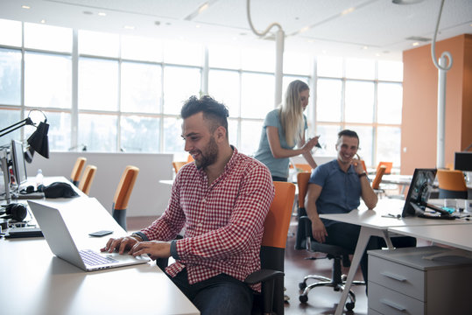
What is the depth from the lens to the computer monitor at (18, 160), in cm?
343.4
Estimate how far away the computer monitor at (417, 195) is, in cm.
276.4
